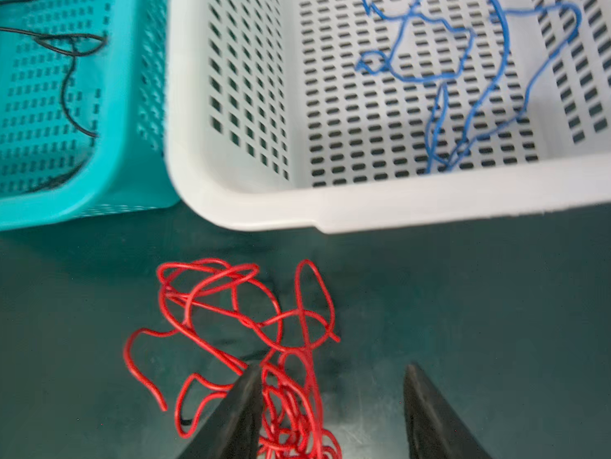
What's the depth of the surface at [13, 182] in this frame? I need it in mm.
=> ~266 mm
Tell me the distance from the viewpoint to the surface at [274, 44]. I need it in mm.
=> ~212 mm
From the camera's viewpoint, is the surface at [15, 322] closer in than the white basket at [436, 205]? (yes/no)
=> no
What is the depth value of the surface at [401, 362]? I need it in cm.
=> ~18.3 cm
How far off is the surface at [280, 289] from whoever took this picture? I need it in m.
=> ~0.208 m
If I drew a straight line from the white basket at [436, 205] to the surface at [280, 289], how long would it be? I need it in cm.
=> ~13.7 cm
